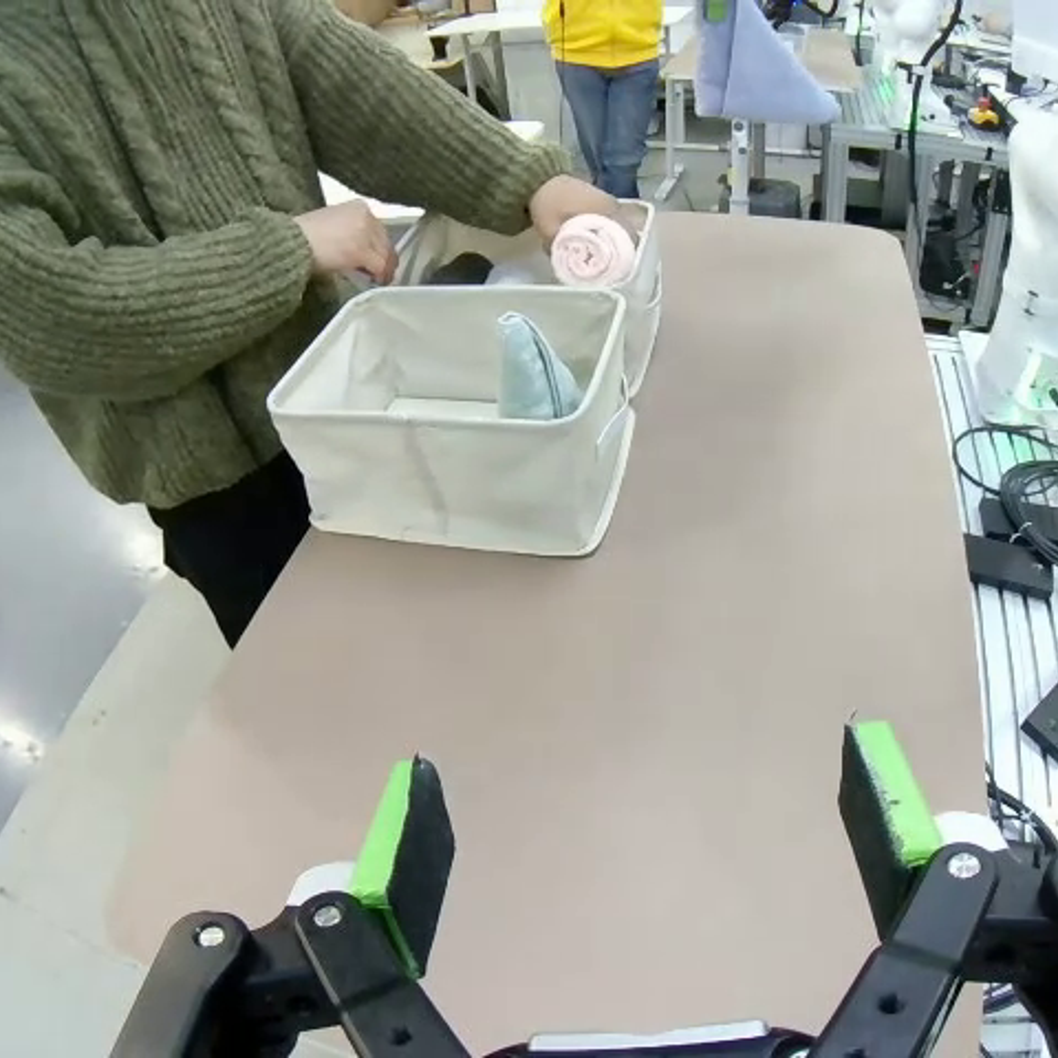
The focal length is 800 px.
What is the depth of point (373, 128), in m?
0.764
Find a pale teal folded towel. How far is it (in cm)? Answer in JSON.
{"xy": [532, 366], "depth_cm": 58.3}
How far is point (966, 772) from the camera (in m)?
0.498
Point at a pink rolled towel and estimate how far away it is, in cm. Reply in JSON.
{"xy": [598, 252], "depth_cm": 75.1}
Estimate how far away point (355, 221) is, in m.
0.698
